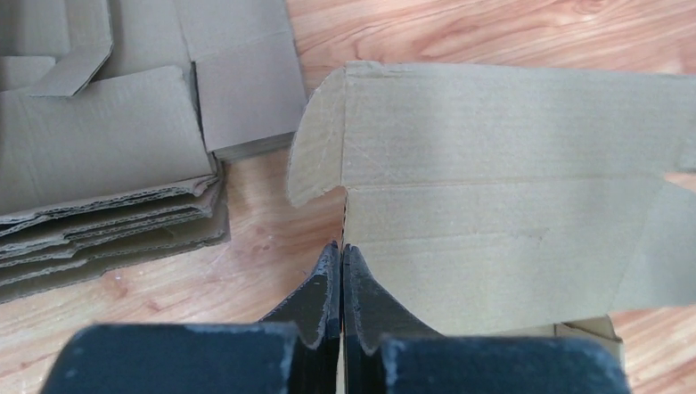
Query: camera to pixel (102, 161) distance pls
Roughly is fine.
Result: 196 millimetres
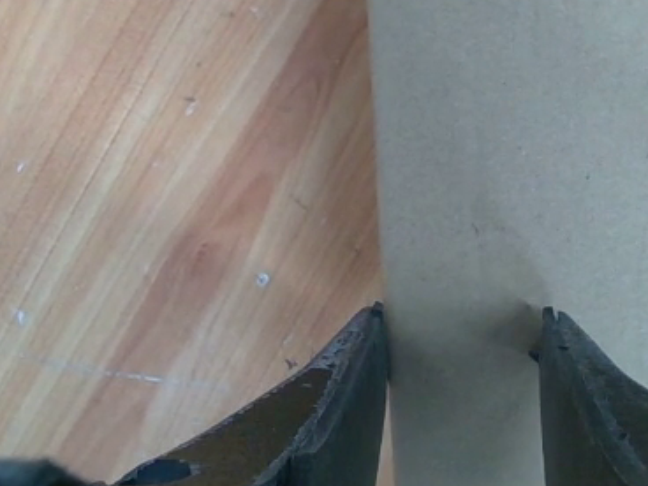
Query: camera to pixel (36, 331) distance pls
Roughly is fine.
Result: 197 millimetres
